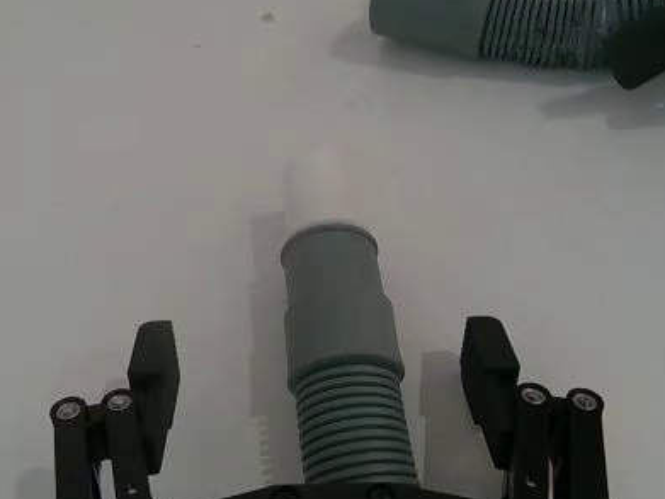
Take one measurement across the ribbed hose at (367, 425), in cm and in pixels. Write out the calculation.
Actual size ≈ 2.5 cm
Edge pixels: (299, 433), (405, 421)
Apparent size = √((405 − 299)² + (433 − 421)²) = 107 px
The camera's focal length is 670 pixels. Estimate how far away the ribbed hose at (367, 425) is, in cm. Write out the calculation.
Depth = focal length × actual size / apparent size = 670 × 2.5 / 107 = 15.7 cm
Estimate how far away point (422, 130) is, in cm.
23.5
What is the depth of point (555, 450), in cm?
14.6
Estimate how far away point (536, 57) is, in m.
0.235
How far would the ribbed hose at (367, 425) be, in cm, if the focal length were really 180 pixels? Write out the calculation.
Depth = focal length × actual size / apparent size = 180 × 2.5 / 107 = 4.2 cm
